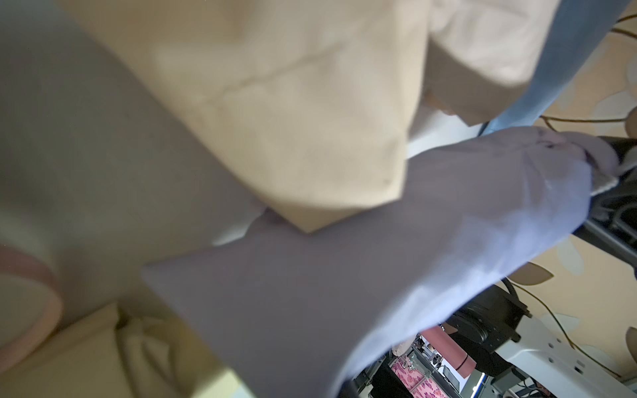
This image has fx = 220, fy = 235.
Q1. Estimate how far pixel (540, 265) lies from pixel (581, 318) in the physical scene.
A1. about 13.0cm

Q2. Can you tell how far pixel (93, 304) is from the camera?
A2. about 7.0cm

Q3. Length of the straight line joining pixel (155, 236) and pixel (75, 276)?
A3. about 2.0cm

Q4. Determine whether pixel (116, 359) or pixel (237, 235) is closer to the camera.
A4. pixel (116, 359)

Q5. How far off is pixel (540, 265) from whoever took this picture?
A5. about 54.4cm

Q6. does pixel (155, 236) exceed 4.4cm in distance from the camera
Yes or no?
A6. yes

